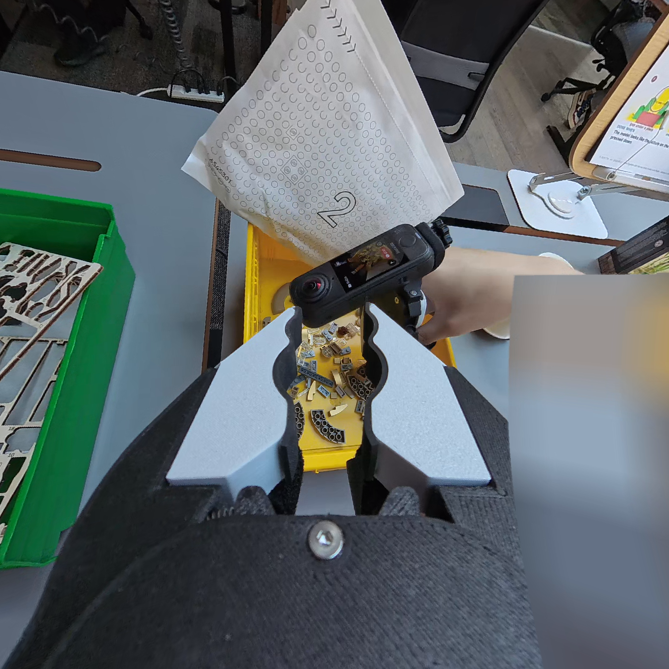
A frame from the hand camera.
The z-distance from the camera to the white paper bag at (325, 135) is 0.252 m.
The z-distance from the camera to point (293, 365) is 0.109 m.
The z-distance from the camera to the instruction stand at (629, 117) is 0.423 m.
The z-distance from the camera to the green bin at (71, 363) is 0.223 m.
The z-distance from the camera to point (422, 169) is 0.297 m.
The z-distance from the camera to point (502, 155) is 2.096 m.
